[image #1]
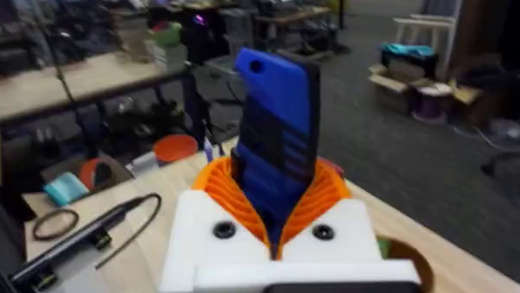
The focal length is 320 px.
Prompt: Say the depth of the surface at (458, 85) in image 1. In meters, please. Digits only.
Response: 3.0

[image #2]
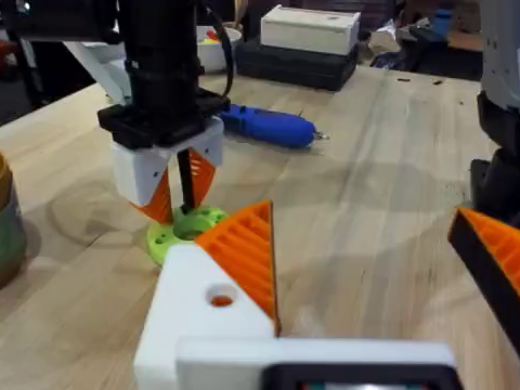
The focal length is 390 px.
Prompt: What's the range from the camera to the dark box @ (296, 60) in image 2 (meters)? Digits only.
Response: 0.8

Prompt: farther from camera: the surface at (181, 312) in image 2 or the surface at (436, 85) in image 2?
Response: surface at (436, 85) in image 2

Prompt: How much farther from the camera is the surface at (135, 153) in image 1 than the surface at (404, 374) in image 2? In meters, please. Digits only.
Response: 2.4

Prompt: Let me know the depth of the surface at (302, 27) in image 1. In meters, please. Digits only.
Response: 4.9

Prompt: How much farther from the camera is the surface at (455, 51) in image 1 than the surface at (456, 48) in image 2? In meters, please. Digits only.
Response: 1.6

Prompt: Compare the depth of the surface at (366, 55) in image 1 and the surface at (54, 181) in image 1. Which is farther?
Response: surface at (366, 55) in image 1

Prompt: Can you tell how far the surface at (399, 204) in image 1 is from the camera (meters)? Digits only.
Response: 2.2

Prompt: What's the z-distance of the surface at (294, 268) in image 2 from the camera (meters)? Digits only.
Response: 0.4

